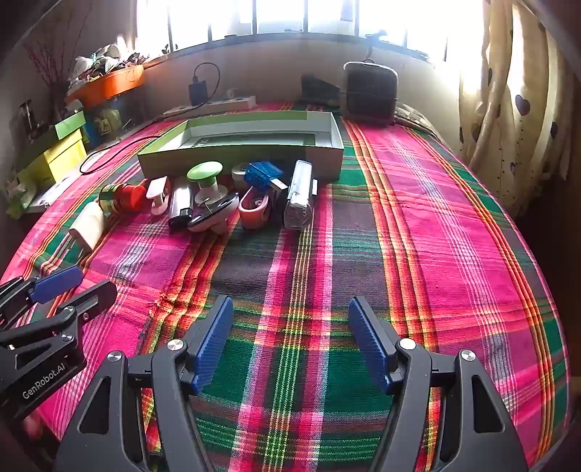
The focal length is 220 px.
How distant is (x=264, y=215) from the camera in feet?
0.561

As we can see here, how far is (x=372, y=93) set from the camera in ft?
1.130

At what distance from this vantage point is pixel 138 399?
0.052 m

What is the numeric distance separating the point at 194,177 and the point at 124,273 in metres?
0.099

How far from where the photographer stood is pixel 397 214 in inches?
7.22

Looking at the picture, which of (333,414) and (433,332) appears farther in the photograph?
(433,332)

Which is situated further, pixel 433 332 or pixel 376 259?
pixel 376 259

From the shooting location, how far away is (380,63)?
422 mm

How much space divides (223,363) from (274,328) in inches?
1.36

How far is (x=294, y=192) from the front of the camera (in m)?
0.159

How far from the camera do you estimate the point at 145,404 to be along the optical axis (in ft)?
0.255

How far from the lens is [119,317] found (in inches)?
4.49

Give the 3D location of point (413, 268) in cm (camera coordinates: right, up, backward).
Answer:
(8.9, -1.8, -14.2)

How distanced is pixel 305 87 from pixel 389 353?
0.642 meters

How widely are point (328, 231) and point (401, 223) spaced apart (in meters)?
0.068

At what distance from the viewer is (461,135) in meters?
0.388

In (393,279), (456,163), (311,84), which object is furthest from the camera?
(311,84)

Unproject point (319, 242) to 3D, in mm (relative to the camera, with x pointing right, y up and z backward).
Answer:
(22, 1, -161)

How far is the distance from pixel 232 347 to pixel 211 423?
0.045 metres

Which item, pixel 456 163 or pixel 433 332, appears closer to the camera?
pixel 433 332

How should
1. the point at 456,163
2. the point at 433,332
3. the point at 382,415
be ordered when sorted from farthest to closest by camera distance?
1. the point at 456,163
2. the point at 433,332
3. the point at 382,415

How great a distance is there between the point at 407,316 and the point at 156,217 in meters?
0.222

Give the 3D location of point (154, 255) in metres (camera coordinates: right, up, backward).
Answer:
(-0.106, -0.009, -0.153)
